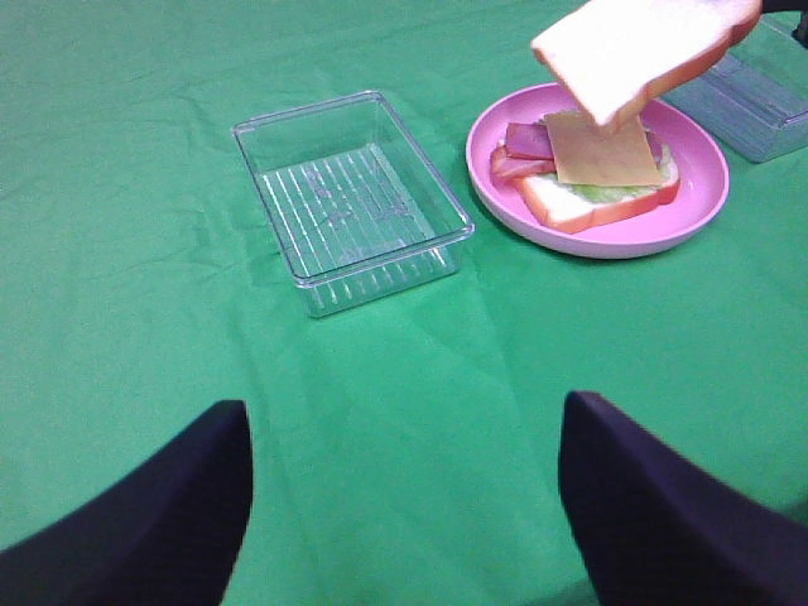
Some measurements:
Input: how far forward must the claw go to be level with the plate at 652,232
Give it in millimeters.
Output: 370 mm
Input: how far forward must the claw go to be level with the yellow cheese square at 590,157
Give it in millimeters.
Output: 411 mm
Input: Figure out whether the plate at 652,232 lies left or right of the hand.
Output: right
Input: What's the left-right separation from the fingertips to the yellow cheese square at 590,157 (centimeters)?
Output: 16.1 cm to the right
